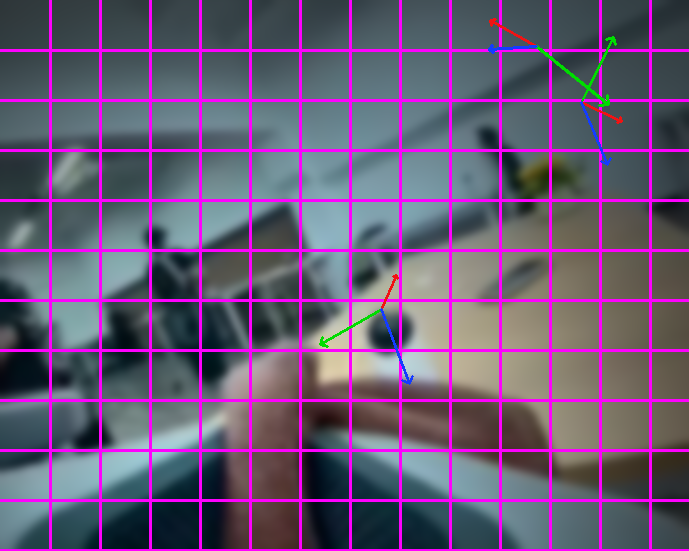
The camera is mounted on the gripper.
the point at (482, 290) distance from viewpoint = 2.4 ft
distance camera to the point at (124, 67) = 7.4 ft
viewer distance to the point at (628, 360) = 1.2 ft
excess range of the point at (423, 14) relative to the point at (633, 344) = 8.4 ft
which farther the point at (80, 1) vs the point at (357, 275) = The point at (357, 275)
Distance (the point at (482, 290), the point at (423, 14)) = 10.5 ft
